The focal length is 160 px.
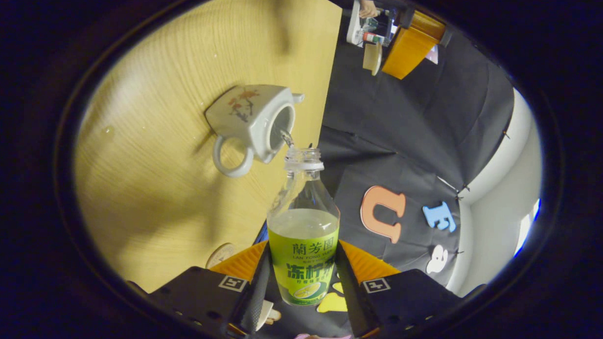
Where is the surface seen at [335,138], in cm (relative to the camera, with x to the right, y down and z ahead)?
(20.4, -21.5, 92.3)

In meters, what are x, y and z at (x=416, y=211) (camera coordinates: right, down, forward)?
(0.717, 0.293, 0.747)

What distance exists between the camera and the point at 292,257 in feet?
0.328

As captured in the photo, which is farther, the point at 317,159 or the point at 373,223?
the point at 373,223

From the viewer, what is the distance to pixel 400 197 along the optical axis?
30.64 inches

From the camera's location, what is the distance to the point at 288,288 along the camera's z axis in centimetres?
10.6

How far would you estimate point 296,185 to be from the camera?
0.380ft

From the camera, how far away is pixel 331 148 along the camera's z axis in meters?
0.879

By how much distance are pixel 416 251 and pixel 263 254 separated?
3.098 feet

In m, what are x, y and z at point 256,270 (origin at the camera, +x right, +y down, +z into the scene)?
(-0.031, 0.076, 0.080)

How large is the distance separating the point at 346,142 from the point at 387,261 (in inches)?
31.59

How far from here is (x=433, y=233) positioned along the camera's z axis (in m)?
0.662

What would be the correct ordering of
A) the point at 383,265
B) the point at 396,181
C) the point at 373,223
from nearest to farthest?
the point at 383,265 → the point at 373,223 → the point at 396,181

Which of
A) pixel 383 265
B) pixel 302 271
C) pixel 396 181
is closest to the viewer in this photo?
pixel 383 265

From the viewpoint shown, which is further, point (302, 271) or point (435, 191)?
point (435, 191)

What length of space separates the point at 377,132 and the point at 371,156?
176 mm

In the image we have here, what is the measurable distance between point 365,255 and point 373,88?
911mm

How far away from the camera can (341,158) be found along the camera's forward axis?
0.848 metres

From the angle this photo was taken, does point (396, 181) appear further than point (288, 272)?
Yes

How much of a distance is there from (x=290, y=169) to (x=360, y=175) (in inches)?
30.02

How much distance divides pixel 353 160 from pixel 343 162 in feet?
0.212

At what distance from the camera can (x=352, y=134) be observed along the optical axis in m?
0.956

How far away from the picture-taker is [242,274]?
74 mm
